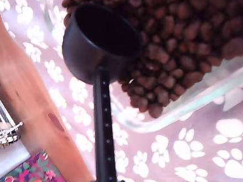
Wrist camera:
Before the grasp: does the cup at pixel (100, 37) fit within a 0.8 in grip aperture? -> No
